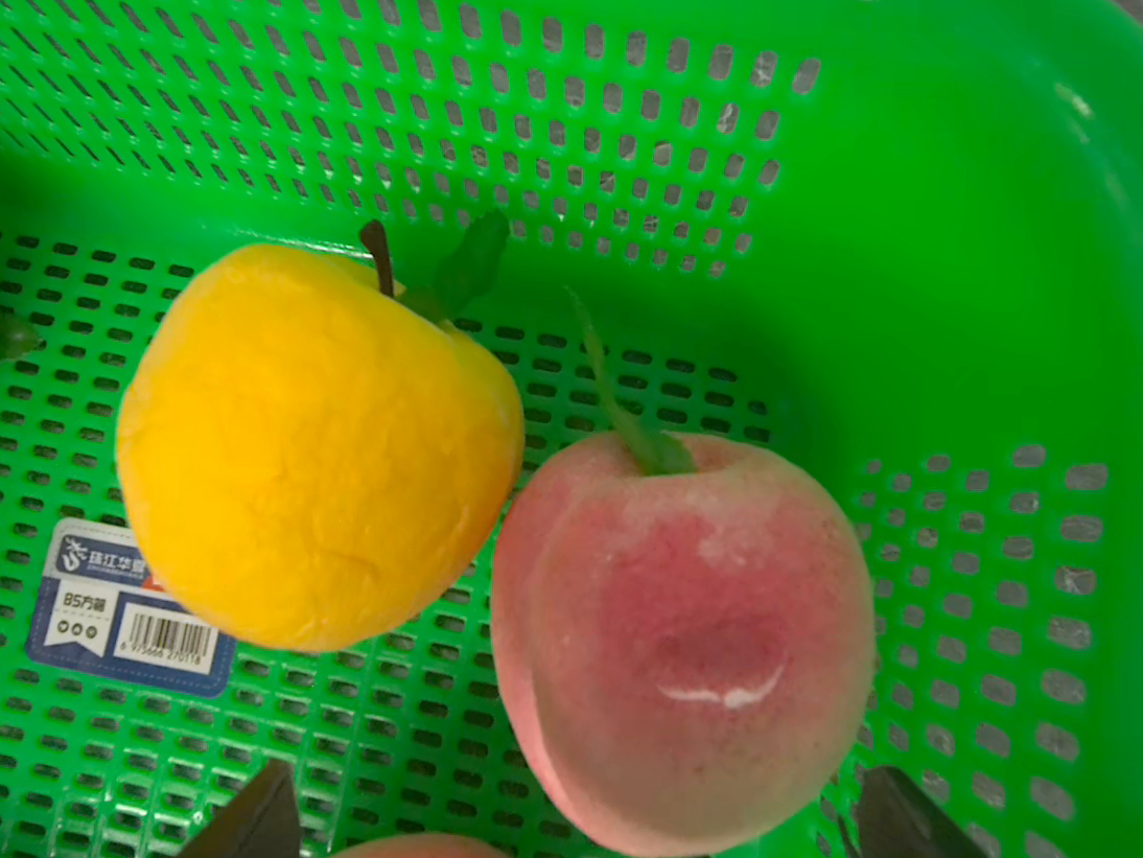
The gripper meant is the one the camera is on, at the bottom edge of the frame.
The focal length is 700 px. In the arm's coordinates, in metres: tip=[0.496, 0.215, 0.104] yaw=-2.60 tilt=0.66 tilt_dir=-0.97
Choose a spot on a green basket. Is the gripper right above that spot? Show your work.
Green basket: at (884, 192)
Where the gripper would land: (583, 696)
Error right in the picture ≈ 0.055 m
Error up in the picture ≈ 0.091 m
Picture right, in the arm's axes = (cos(yaw), sin(yaw)) = (cos(-2.60), sin(-2.60)) = (-0.857, -0.516)
Picture up, in the arm's axes = (-sin(yaw), cos(yaw)) = (0.516, -0.857)
Move = error right * picture right + error up * picture up = 0.055 * (-0.857, -0.516) + 0.091 * (0.516, -0.857) = (0.000, -0.106) m
Target = tip + move = (0.496, 0.215) + (0.000, -0.106) = (0.496, 0.109) m
Length of the move = sqrt(0.000^2 + (-0.106)^2) = 0.106 m
Lined up (within 0.02 m)? 0.106 >= 0.02, so no
